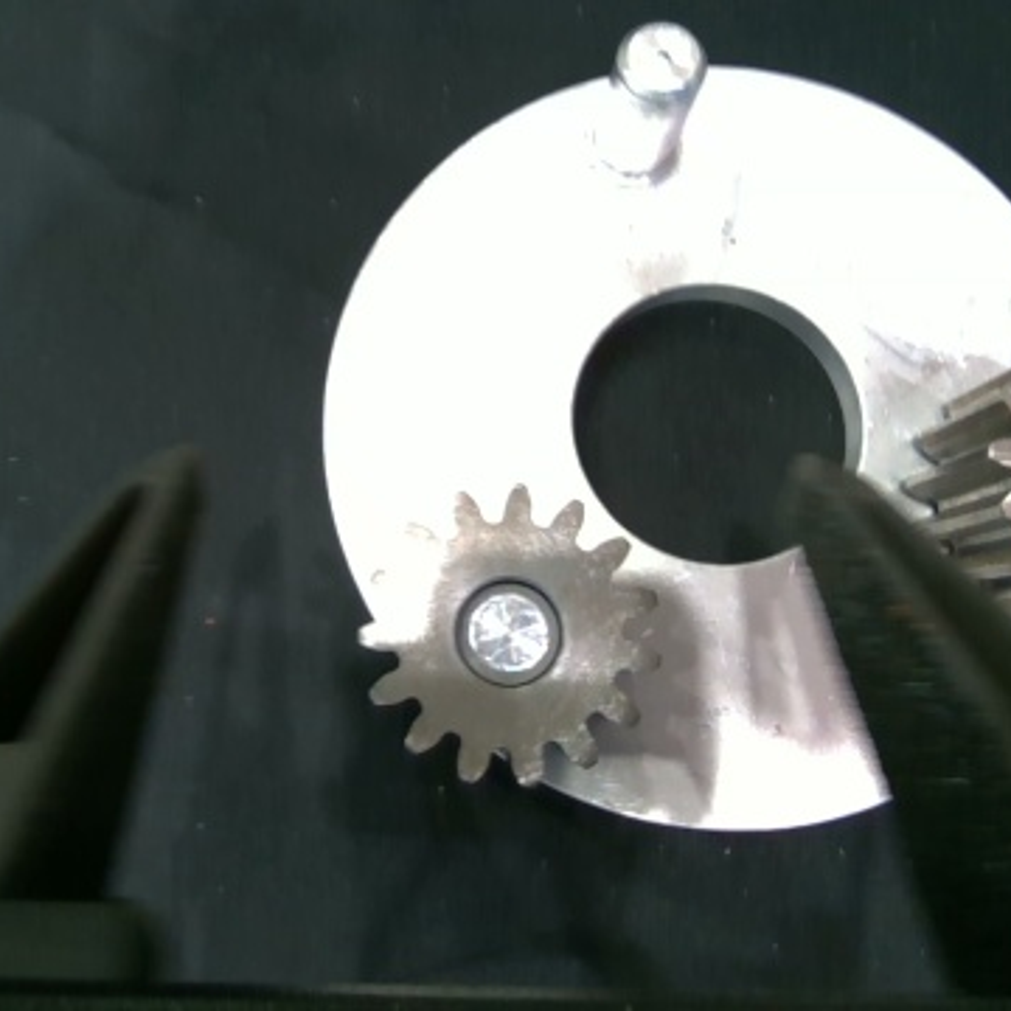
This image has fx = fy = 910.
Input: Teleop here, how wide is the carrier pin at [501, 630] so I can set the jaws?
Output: 1.5 cm.
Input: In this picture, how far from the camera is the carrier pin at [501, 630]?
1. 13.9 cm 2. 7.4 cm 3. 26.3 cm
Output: 1
